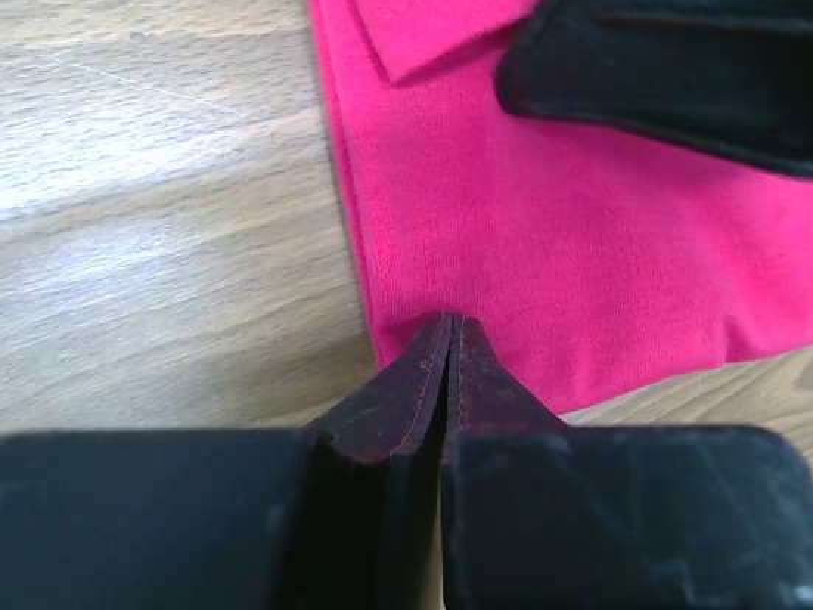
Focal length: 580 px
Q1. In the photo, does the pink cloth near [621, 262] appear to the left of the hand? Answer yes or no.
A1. No.

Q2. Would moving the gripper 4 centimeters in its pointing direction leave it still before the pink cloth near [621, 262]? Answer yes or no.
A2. No.

